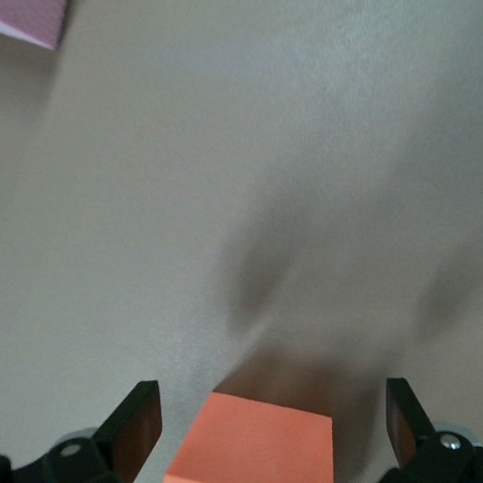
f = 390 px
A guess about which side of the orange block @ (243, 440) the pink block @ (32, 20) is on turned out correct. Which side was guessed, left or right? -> Left
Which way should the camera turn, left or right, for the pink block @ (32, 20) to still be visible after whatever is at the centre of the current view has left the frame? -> Left
